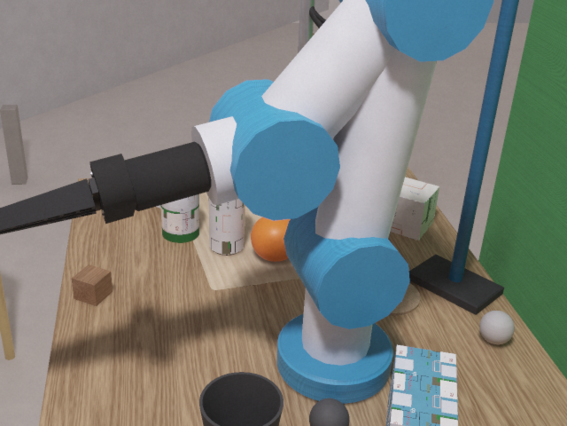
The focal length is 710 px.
- Along the viewing direction, how far away is the ball @ (497,327)? (Unit: mm) Format: JSON
- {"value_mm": 888}
- Hey, which is nearer the camera, the cube @ (92,285) or the point at (437,390)? Format: JSON
- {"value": "point at (437,390)"}
- From this vantage point, how far off is the point at (178,101)? (Unit: mm) Format: JSON
- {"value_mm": 3920}
- how far away is the ball @ (497,327) from the point at (251,255)
(Unit: mm) Format: JSON
- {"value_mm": 371}
- Distance from the point at (100,165) to the cube @ (92,285)? (Unit: mm) Format: JSON
- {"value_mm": 352}
